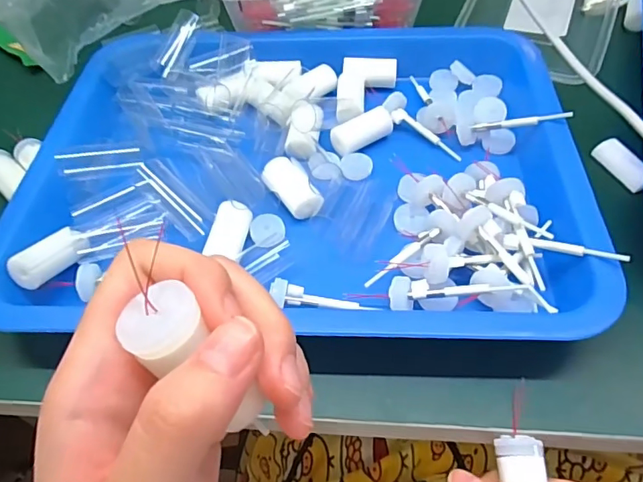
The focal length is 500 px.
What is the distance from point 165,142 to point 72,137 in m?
0.059

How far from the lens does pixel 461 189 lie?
0.946 feet

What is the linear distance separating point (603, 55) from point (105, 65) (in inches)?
15.05

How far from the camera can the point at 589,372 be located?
0.808 ft

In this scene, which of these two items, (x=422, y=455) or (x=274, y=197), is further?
(x=422, y=455)

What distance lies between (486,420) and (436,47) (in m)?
0.273

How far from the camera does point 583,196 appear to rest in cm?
27.4

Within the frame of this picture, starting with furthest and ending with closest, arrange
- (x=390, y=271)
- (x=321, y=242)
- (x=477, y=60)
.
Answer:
(x=477, y=60), (x=321, y=242), (x=390, y=271)

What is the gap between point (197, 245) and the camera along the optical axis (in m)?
0.282

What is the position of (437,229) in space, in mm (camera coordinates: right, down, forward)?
(66, -6, 283)

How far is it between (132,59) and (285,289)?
240mm

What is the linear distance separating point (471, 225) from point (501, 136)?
102mm

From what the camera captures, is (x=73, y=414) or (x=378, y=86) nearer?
(x=73, y=414)

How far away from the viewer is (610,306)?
230 millimetres

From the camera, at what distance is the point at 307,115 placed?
1.163 feet

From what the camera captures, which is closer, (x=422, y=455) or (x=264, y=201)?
(x=264, y=201)

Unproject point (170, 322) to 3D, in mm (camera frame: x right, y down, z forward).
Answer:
(-38, 21, 127)

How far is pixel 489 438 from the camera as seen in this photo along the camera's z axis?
0.749ft

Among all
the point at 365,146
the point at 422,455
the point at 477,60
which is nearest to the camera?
the point at 365,146

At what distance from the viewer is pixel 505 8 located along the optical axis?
43.2 centimetres

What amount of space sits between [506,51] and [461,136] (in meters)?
0.082

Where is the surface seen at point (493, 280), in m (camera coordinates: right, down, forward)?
(0.086, 0.020, 0.249)

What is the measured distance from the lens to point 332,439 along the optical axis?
1.473 feet
